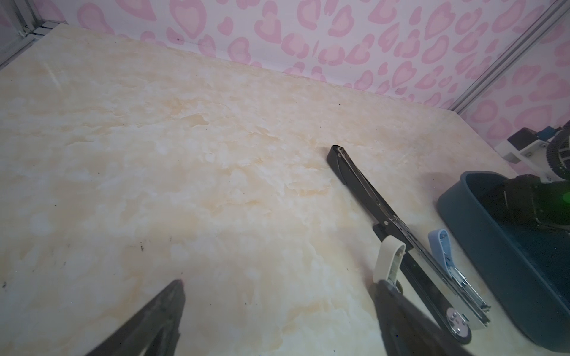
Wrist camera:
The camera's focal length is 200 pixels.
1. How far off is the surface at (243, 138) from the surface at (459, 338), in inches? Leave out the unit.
14.6
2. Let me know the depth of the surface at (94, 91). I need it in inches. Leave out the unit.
12.1
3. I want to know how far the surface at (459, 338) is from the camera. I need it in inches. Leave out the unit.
9.1
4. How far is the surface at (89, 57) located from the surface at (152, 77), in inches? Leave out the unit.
4.2
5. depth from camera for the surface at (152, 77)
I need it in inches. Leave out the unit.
14.4
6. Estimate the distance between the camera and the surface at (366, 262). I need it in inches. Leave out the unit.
10.4
